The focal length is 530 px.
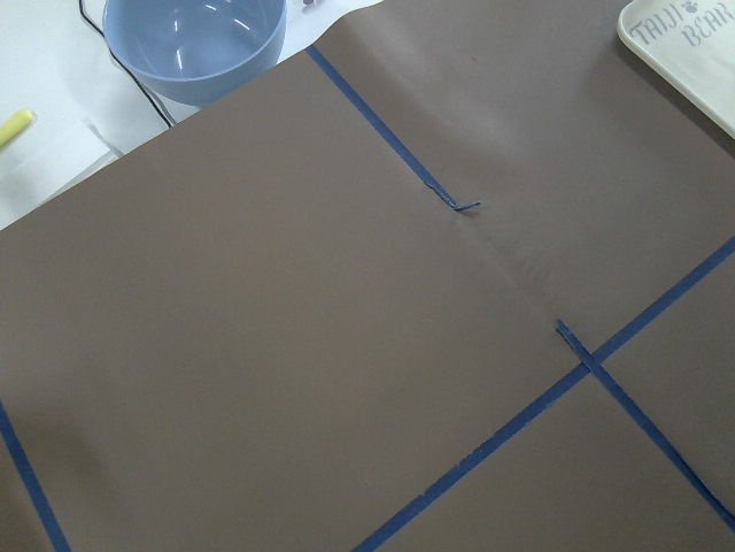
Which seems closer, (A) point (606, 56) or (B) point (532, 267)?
(B) point (532, 267)

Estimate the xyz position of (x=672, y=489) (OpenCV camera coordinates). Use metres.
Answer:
(0.223, 0.154, 0.390)

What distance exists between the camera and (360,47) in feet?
1.757

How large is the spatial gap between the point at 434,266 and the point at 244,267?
6.45 inches

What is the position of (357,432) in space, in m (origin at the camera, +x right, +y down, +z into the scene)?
(-0.008, 0.118, 0.411)

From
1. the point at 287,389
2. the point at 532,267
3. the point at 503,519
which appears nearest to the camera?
the point at 503,519

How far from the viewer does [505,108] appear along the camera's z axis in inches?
19.96

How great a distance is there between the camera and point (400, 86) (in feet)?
1.703

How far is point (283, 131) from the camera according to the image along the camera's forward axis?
0.506m

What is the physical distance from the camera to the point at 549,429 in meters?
0.407

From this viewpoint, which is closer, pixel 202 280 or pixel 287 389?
pixel 287 389

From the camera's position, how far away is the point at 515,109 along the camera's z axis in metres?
0.506

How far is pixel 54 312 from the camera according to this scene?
0.452m

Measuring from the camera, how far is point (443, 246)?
18.16 inches

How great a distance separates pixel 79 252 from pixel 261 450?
0.239m

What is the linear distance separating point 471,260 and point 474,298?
0.112ft

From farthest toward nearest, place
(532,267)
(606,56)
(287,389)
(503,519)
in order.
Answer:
(606,56)
(532,267)
(287,389)
(503,519)

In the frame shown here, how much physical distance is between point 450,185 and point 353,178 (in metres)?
0.088

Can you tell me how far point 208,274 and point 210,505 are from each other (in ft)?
0.605

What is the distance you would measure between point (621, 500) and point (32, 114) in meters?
0.727

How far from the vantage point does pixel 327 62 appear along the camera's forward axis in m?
0.531

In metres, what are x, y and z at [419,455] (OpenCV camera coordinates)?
(0.039, 0.134, 0.404)
